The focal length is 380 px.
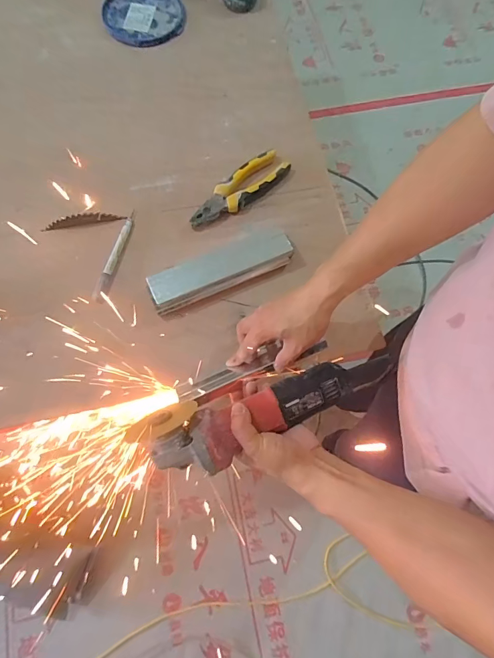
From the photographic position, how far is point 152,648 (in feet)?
3.602

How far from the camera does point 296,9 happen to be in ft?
5.741

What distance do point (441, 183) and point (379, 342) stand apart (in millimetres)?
274

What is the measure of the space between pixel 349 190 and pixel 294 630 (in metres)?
1.506

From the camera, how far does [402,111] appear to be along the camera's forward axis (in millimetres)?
1637

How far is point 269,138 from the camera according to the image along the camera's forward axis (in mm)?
676

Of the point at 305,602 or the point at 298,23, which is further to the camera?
the point at 298,23

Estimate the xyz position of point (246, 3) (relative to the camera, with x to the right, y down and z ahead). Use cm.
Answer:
(-0.1, -62.0, 72.9)

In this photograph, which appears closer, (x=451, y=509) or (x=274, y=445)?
(x=451, y=509)

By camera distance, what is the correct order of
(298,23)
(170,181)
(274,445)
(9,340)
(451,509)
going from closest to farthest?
(451,509), (274,445), (9,340), (170,181), (298,23)

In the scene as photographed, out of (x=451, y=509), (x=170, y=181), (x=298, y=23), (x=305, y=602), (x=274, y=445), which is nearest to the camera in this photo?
(x=451, y=509)

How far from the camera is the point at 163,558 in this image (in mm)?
1144

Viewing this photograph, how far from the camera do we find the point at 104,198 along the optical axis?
61.1cm

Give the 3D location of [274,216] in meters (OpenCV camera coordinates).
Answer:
(0.044, -0.184, 0.622)

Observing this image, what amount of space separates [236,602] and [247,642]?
0.103m

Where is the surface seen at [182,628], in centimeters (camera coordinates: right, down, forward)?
(-18.8, 87.1, 111.2)

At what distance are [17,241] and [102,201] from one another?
0.475 feet

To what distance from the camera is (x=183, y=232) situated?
1.990ft

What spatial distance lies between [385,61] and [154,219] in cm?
170.6

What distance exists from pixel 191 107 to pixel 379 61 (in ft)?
4.965

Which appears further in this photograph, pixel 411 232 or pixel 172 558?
pixel 172 558

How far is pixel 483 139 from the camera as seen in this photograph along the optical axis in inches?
12.74

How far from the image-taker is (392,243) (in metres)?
0.394
